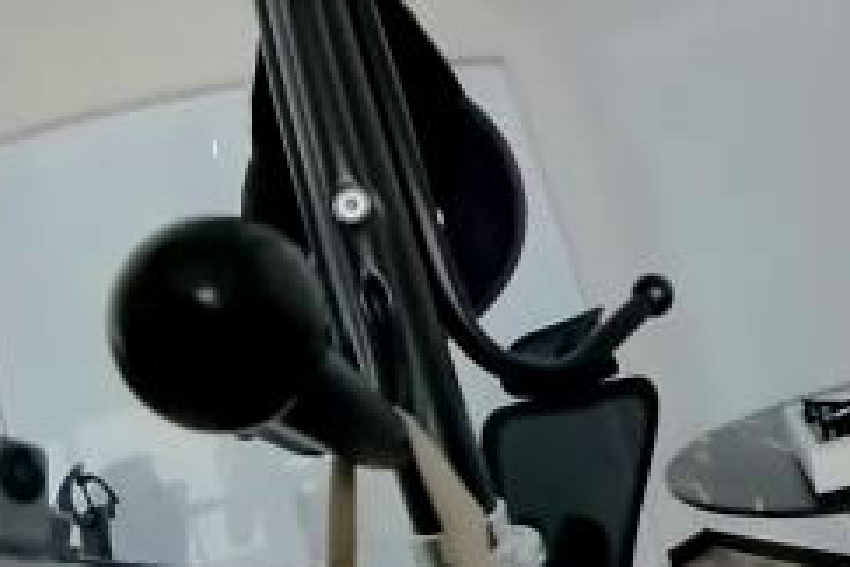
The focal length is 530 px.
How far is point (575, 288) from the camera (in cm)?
210.7
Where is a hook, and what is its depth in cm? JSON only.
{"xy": [222, 330], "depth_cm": 4.9}
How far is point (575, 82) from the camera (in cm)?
215.0
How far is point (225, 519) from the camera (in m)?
1.614
